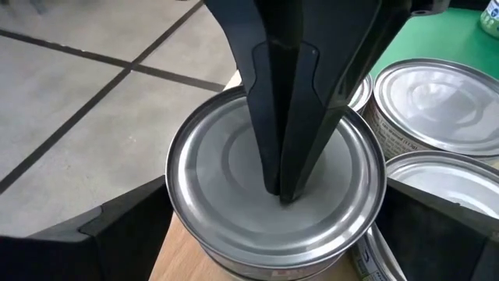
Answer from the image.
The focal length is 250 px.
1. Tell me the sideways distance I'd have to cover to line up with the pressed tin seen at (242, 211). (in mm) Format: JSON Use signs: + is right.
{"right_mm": -13}
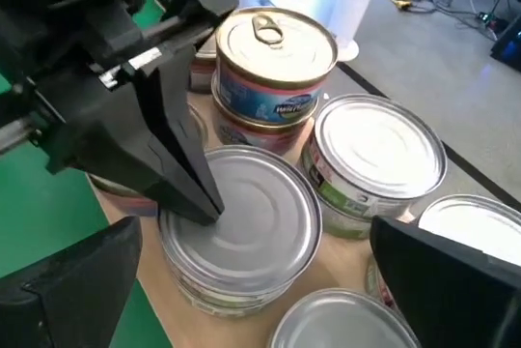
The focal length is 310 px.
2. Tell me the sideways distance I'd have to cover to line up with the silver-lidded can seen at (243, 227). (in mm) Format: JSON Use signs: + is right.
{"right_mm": -3}
